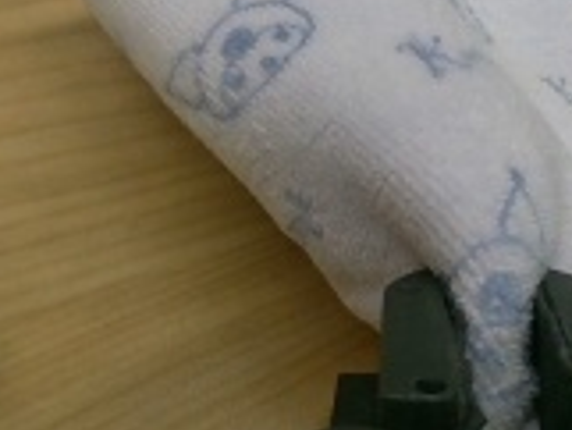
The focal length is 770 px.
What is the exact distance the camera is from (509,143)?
0.107 metres

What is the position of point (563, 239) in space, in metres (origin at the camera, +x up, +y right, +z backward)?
(-0.003, 0.041, -0.110)

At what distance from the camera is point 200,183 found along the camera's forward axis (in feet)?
0.556

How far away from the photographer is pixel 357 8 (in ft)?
0.404

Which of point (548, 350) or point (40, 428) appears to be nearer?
point (548, 350)

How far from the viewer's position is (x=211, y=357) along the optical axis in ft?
0.469

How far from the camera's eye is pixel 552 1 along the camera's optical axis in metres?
0.172

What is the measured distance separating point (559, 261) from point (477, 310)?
0.021m

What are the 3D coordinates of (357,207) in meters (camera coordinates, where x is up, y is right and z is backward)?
(0.001, 0.010, -0.109)

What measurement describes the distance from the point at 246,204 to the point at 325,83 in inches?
2.36

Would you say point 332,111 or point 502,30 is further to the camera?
point 502,30

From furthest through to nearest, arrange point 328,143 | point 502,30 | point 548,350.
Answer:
point 502,30 → point 328,143 → point 548,350

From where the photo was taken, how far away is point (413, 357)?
0.268ft

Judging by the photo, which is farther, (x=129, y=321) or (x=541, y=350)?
(x=129, y=321)

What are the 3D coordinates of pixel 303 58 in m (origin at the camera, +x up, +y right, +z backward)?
(0.022, 0.003, -0.115)

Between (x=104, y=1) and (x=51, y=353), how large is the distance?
6.1cm

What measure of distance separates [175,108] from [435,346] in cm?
7.1

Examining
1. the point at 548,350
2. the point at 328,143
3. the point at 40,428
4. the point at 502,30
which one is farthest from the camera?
the point at 502,30

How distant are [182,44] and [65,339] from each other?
0.057 meters

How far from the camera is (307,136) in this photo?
0.110 meters

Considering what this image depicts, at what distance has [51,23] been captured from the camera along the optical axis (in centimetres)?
19.7

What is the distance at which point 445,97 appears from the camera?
0.111 meters
